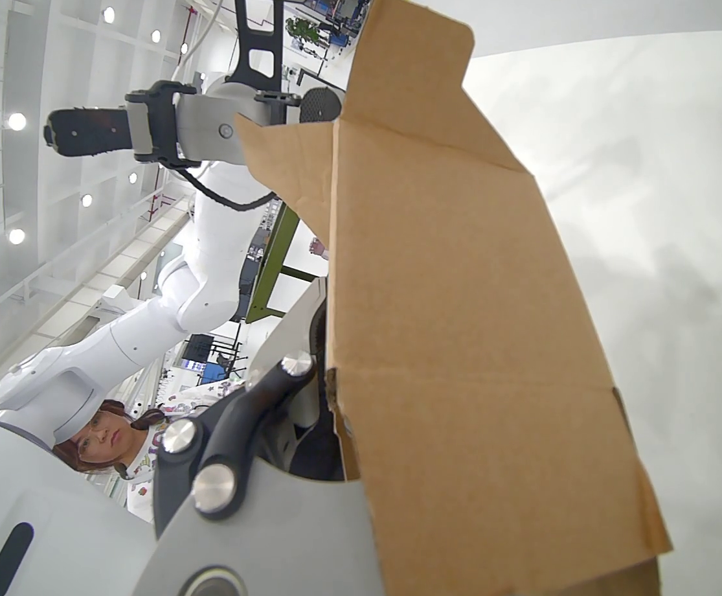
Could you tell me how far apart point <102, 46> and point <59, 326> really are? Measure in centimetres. about 430.6 cm
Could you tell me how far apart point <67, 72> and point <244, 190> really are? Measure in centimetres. about 587.4 cm
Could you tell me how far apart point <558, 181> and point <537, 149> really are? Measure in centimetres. about 5.5 cm
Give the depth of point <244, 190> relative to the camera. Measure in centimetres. about 27.2 cm
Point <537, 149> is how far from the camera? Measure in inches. about 12.2 in
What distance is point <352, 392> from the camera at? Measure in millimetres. about 63 mm
